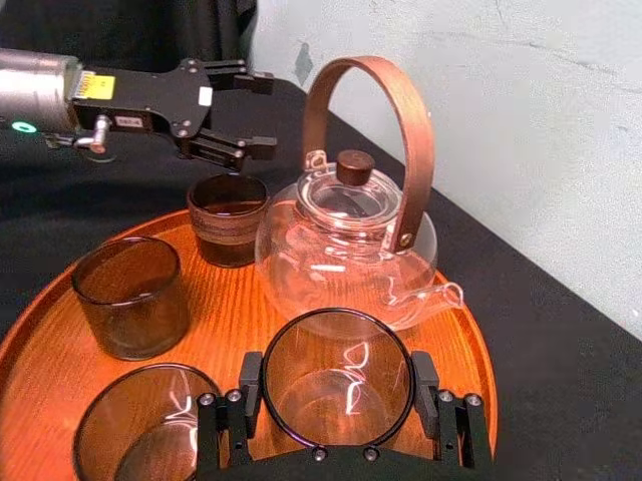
The depth of the point at (395, 312) is 27 centimeters.
The point at (334, 95) lies at roughly 68 centimeters from the camera.
By my estimate, the point at (627, 326) is 34 centimeters from the camera.
In camera coordinates, the point at (355, 24) has a depth of 58 centimeters.
Between the point at (350, 427) and the point at (135, 65), the greater distance from the camera belongs to the point at (135, 65).
In this image, the depth of the point at (507, 89) is roughly 39 centimeters.
The segment joining the point at (350, 427) and the point at (355, 24) has a length of 57 centimeters.
